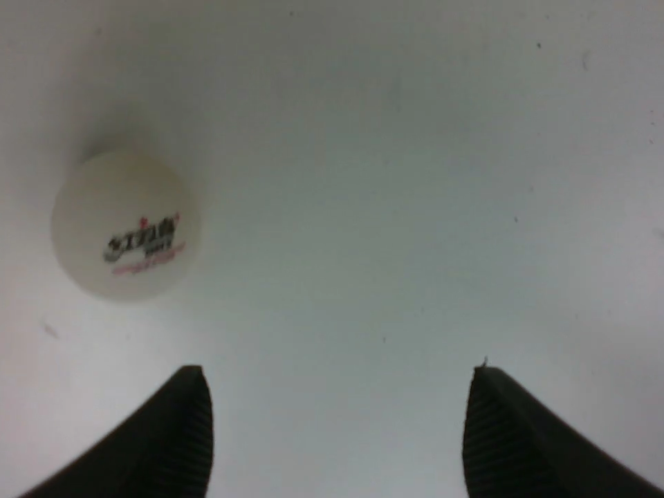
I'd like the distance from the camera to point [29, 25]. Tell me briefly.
Somewhere near 18.2 cm.
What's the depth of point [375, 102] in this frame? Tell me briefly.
Somewhere near 21.0 cm.
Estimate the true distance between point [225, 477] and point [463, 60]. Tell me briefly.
About 16.6 cm apart.
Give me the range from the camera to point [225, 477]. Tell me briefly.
I'd estimate 21.8 cm.
